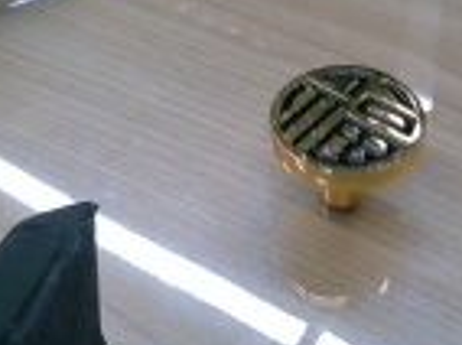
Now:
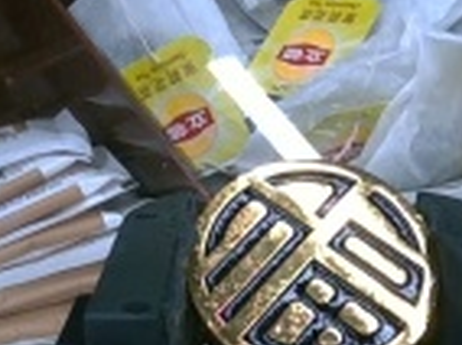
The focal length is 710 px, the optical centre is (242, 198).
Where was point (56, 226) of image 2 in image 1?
out of view
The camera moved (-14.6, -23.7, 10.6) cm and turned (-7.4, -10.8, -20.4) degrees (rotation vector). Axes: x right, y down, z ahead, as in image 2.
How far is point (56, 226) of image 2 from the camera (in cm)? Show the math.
In image 1: out of view, so can't triangulate
Estimated depth ≈ 14.9 cm
